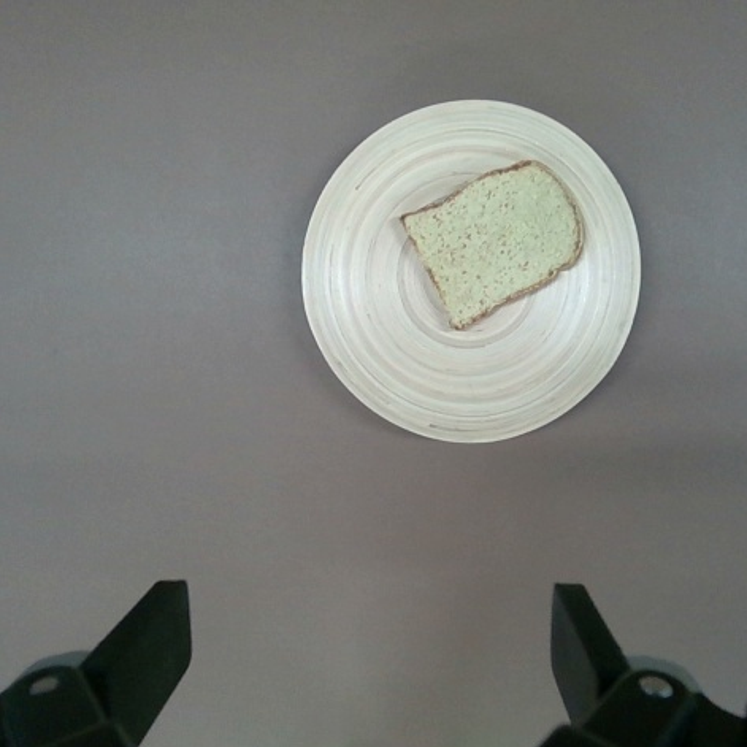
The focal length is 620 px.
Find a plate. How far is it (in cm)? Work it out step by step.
Position in the image: (490, 381)
Opposite edges: (351, 391), (592, 150)
Span in the image = √((592 − 351)² + (391 − 150)²) = 341 px
Actual span ≈ 30.2 cm
Depth = focal length × actual span / span in the image = 620 × 30.2 / 341 = 54.9 cm
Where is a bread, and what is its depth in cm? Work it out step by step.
Position in the image: (505, 233)
Opposite edges: (429, 273), (573, 200)
Span in the image = √((573 − 429)² + (273 − 200)²) = 161 px
Actual span ≈ 14.1 cm
Depth = focal length × actual span / span in the image = 620 × 14.1 / 161 = 54.3 cm
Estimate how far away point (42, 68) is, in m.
0.58
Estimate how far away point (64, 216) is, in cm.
59.9
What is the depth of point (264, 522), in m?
0.63
